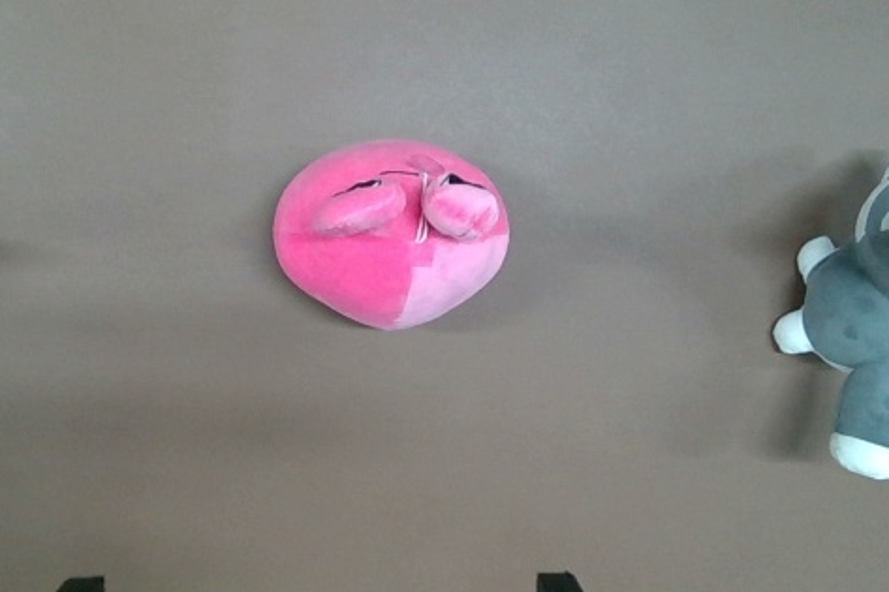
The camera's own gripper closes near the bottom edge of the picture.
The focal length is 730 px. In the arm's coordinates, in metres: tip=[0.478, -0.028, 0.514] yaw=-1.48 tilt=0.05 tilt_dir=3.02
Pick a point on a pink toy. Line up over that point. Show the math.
Pink toy: at (389, 228)
Going straight down, the gripper lands at: (357, 310)
Gap right in the image ≈ 0.025 m
Gap up in the image ≈ 0.066 m
Image right, in the arm's axes = (cos(yaw), sin(yaw)) = (cos(-1.48), sin(-1.48)) = (0.091, -0.996)
Image up, in the arm's axes = (-sin(yaw), cos(yaw)) = (0.996, 0.091)
Move = gap right × image right + gap up × image up = 0.025 × (0.091, -0.996) + 0.066 × (0.996, 0.091) = (0.068, -0.019) m
Goal = tip + move = (0.478, -0.028) + (0.068, -0.019) = (0.546, -0.047) m
Length of the move = √(0.068² + (-0.019)²) = 0.071 m
Lined up to begin with (within 0.02 m)? 0.071 ≥ 0.02, so no
